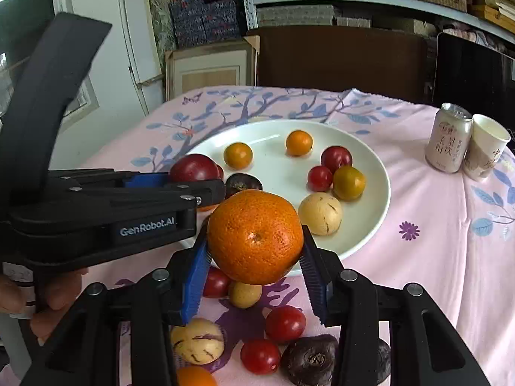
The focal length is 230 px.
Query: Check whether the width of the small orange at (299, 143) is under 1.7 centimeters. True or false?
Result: false
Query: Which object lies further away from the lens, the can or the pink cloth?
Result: can
